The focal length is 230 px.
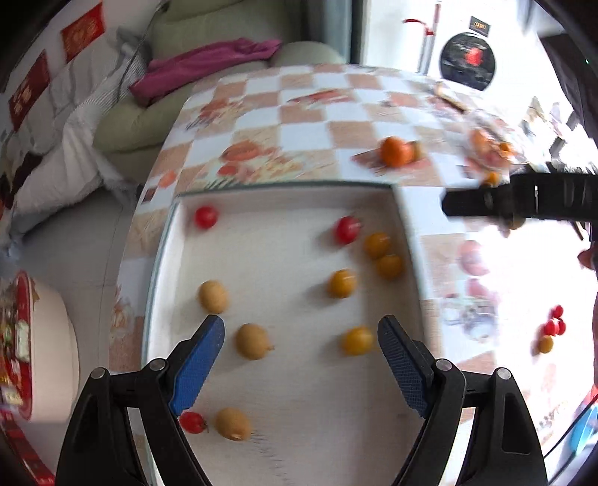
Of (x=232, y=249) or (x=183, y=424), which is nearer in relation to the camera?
(x=183, y=424)

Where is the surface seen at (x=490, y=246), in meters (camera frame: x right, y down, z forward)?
(0.212, -0.009, 0.194)

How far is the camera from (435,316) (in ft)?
0.561

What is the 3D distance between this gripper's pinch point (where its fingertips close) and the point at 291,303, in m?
0.049

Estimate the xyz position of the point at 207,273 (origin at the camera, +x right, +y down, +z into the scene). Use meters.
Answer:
(-0.083, 0.016, 0.194)

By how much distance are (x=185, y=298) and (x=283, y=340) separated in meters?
0.094

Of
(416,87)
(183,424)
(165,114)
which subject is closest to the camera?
(183,424)

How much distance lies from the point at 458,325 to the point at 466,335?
1.4 cm

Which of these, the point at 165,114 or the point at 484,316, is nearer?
the point at 484,316

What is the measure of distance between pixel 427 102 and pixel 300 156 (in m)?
0.304

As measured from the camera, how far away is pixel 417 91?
0.334 metres

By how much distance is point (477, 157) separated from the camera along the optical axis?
24.2cm

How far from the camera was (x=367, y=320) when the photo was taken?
0.170m

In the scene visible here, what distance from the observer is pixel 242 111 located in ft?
1.012

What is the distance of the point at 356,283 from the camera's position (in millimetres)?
184

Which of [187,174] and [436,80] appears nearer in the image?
[187,174]

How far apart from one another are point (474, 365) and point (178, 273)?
0.951 ft

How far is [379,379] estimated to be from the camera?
15.0cm

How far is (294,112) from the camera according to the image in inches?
11.68

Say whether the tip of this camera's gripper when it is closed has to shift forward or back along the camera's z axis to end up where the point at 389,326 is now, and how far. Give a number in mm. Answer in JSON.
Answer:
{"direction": "back", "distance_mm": 31}

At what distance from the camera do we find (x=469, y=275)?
0.600 feet

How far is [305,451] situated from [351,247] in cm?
17.4

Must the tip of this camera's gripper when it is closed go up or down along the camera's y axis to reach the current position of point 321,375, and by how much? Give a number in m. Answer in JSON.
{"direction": "down", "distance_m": 0.054}

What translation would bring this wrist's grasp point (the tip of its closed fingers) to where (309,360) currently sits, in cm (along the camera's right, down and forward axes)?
(0.6, 4.3, 2.9)

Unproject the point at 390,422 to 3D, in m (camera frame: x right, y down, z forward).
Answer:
(0.069, 0.129, 0.133)

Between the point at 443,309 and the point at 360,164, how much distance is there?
177mm

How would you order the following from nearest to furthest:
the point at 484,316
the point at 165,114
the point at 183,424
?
the point at 183,424 → the point at 484,316 → the point at 165,114
